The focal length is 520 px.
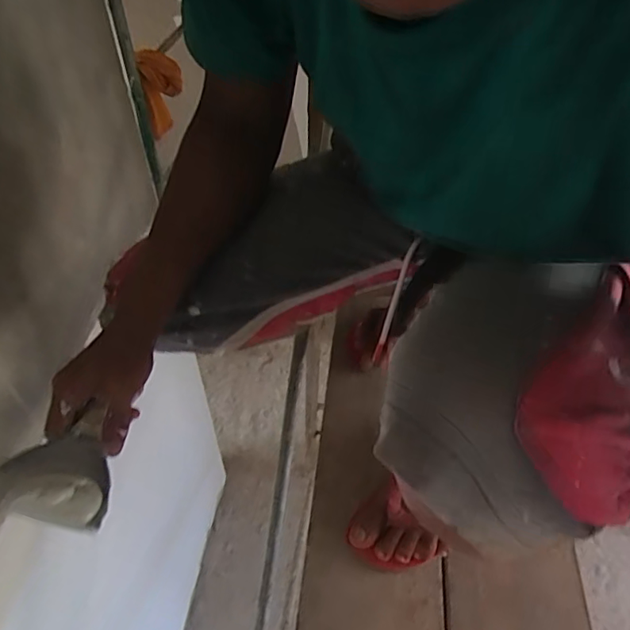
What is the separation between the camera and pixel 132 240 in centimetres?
94.8

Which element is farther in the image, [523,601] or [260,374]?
[260,374]

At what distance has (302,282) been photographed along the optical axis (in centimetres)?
50.2

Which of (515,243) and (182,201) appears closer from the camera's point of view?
(515,243)

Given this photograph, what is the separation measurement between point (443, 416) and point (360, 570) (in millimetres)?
408

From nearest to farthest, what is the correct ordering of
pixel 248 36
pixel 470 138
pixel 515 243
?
pixel 470 138
pixel 515 243
pixel 248 36

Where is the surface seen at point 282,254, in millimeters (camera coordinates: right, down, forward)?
(-31, -59, 505)

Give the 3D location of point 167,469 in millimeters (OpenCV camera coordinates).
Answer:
(-417, 438, 1464)

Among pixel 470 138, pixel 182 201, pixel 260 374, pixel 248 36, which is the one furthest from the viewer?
pixel 260 374

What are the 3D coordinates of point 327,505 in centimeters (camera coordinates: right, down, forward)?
(1.4, 22.3, 60.6)

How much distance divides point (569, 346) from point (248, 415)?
211.9 cm

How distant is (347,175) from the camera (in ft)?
1.761

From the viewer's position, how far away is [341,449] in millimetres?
649

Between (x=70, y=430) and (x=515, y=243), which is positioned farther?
(x=70, y=430)

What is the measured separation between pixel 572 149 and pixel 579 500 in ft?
0.484

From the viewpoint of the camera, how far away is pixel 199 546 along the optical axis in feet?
5.925

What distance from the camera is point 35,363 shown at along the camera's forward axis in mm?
708

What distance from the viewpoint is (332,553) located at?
57.1 cm

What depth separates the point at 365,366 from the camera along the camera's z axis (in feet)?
2.419

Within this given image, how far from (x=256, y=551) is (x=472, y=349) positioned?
1856 mm

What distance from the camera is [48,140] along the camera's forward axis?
2.303 feet

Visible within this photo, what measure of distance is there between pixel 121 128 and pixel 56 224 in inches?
9.48
